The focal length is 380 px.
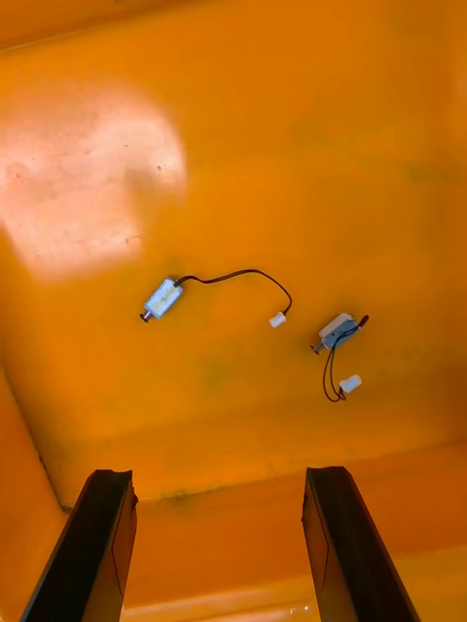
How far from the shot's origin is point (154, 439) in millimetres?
238

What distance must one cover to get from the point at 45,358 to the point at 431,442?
0.800 ft

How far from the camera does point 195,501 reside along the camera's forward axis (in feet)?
0.808

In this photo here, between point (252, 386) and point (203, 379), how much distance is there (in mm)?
29

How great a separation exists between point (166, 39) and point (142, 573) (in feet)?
0.904

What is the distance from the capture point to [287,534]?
210 mm

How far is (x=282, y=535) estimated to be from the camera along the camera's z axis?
21.0 cm

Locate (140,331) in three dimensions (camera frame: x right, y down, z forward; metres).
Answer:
(-0.048, 0.017, 0.219)

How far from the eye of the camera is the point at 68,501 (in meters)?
0.251

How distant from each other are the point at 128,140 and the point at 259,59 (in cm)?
7.5

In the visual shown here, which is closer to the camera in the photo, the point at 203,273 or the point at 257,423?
the point at 203,273

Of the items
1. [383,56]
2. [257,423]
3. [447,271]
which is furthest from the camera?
[257,423]

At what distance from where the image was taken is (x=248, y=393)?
0.230 meters

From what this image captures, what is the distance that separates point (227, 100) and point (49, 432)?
0.715 ft

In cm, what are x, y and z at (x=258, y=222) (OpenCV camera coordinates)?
(1.8, -4.2, 20.3)

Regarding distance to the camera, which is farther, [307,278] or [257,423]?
[257,423]

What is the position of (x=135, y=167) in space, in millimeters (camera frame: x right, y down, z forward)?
(-45, -69, 195)

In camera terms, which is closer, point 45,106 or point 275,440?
point 45,106

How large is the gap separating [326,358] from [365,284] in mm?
48

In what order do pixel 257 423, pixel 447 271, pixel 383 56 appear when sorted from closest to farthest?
pixel 383 56
pixel 447 271
pixel 257 423

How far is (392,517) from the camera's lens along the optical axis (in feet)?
0.674

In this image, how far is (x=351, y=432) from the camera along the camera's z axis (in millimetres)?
239

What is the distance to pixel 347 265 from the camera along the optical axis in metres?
0.210
